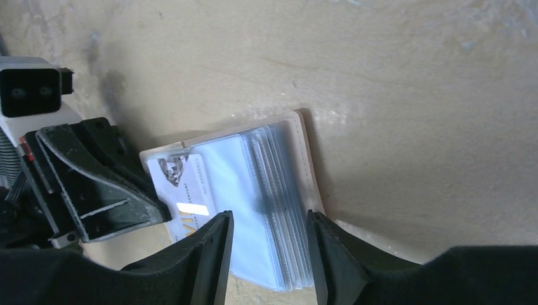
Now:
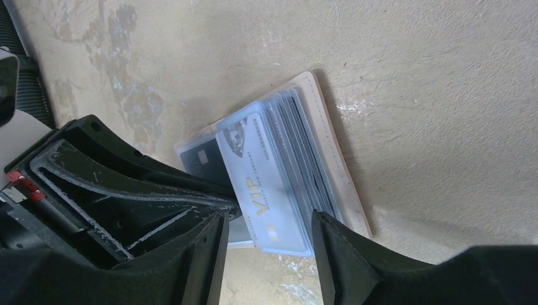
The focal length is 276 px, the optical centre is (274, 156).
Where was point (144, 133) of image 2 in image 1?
hidden
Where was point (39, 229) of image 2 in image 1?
moved
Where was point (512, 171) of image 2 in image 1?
out of view
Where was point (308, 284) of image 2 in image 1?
out of view
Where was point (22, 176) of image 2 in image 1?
moved
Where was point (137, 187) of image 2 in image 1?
moved
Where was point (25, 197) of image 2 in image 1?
moved
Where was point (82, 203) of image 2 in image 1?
moved
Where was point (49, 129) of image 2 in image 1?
moved
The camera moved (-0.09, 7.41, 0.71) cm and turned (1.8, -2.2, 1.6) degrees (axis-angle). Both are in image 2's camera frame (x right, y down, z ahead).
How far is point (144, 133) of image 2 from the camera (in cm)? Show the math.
Match in image 1: hidden, so can't triangulate
Estimated depth ~ 29.1 cm
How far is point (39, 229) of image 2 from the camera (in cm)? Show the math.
Match in image 1: it moved, so can't triangulate
Estimated depth ~ 15.2 cm
